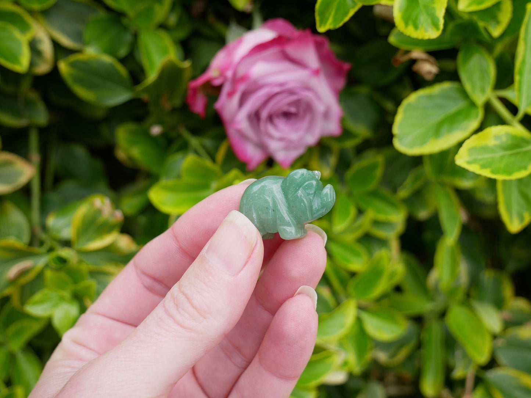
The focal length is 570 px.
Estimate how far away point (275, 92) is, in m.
0.268
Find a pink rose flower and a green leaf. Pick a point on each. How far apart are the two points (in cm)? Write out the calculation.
Pink rose flower: pixel (274, 91), depth ≈ 26.8 cm
Green leaf: pixel (435, 119), depth ≈ 26.0 cm
Difference across the image ≈ 7.5 cm
Depth difference = 26.8 − 26.0 = 0.8 cm
Straight-line distance = √(difference across the image² + depth difference²) = √(7.5² + 0.8²) = 7.5 cm
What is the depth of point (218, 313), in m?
0.214
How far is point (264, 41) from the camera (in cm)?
26.5
